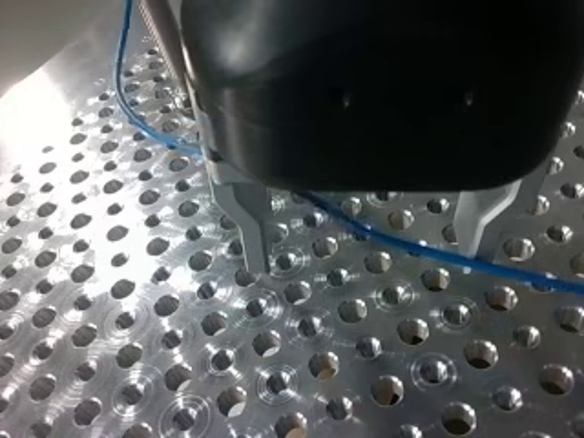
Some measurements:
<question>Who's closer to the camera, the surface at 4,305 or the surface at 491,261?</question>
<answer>The surface at 491,261.</answer>
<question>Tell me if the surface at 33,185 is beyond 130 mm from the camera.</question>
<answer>Yes.</answer>
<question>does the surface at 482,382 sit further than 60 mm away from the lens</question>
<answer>Yes.</answer>
